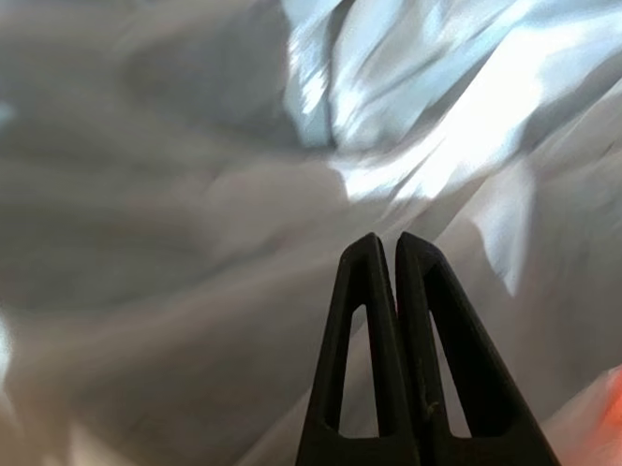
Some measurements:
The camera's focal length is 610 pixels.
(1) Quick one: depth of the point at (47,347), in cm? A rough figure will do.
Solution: 41 centimeters
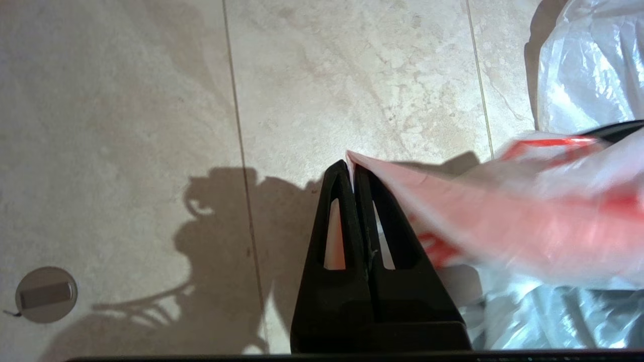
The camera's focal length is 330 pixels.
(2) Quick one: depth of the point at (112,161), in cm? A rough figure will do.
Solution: 38 centimeters
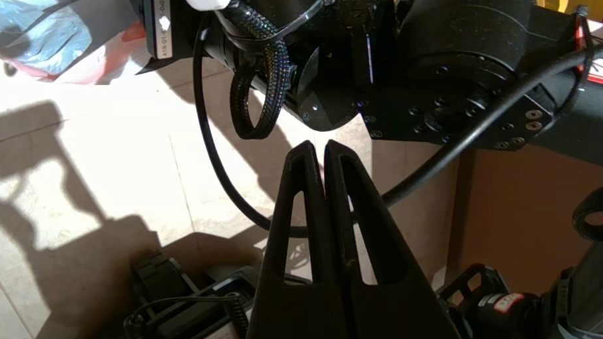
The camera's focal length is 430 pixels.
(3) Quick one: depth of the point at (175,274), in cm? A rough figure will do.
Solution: 68 centimeters
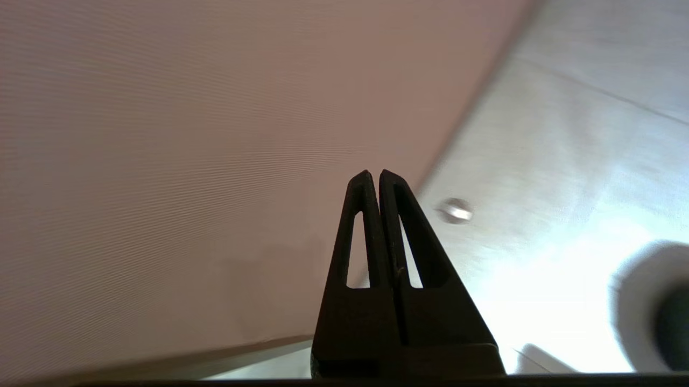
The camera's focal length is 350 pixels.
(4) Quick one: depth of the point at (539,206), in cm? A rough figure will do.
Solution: 75 centimeters
